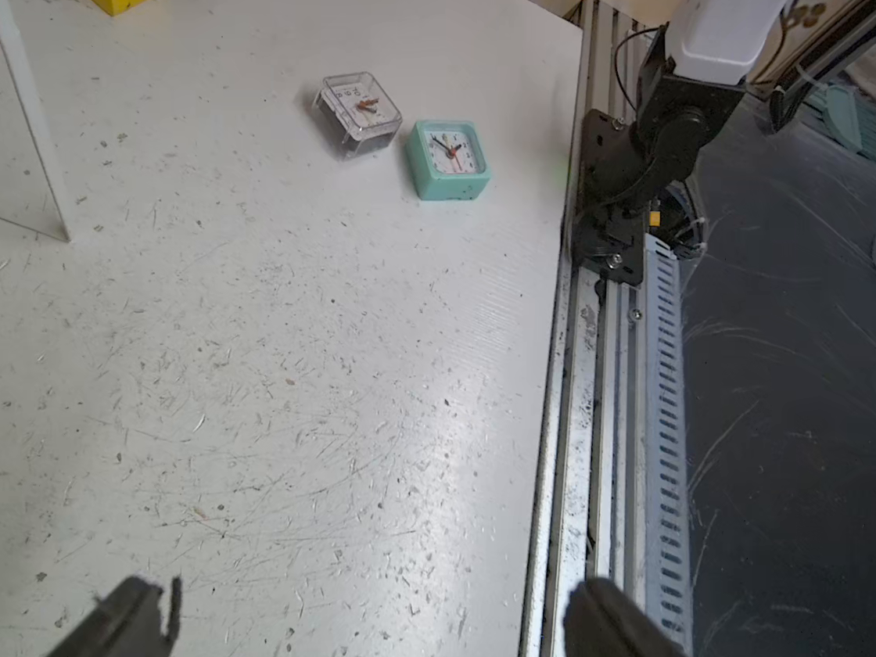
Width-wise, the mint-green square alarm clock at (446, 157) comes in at 6.9 centimetres.
